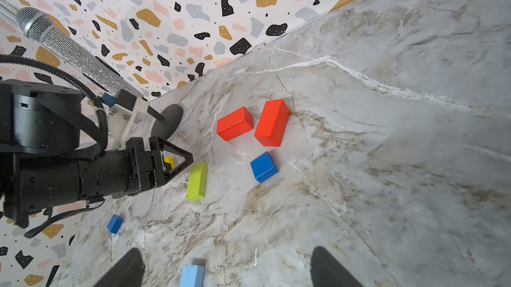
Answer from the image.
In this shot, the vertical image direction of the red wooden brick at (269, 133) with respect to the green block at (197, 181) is up.
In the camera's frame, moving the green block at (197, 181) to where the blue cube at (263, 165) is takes 4 inches to the right, 1 inch up and 3 inches back.
